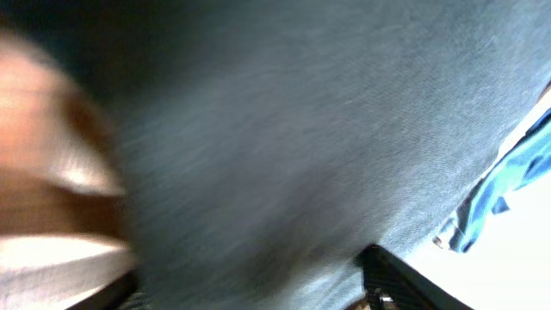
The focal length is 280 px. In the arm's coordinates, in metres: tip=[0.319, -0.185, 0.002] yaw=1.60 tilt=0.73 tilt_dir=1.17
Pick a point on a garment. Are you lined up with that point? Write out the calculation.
Garment: at (314, 115)
Going straight down, the gripper lands at: (273, 254)
Error right in the image ≈ 0.016 m
Error up in the image ≈ 0.048 m
Image right, in the arm's axes = (cos(yaw), sin(yaw)) = (cos(1.60), sin(1.60)) = (-0.029, 1.000)
Image up, in the arm's axes = (-sin(yaw), cos(yaw)) = (-1.000, -0.029)
Move = error right * image right + error up * image up = 0.016 * (-0.029, 1.000) + 0.048 * (-1.000, -0.029) = (-0.048, 0.015) m
Target = tip + move = (0.319, -0.185) + (-0.048, 0.015) = (0.271, -0.170) m
Length of the move = sqrt((-0.048)^2 + 0.015^2) = 0.050 m
Lined up (within 0.02 m)? 0.050 >= 0.02, so no
